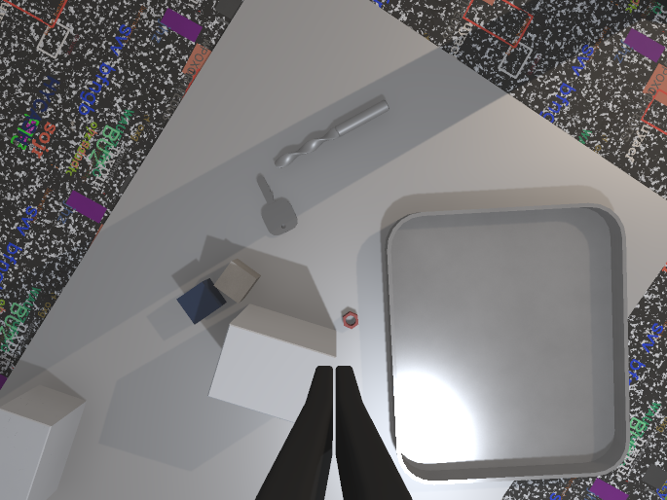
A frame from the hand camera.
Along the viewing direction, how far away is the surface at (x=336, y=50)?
Approx. 17.0 inches.

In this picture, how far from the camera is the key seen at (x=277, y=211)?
Approx. 17.2 inches.

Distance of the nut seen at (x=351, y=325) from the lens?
Approx. 17.4 inches.

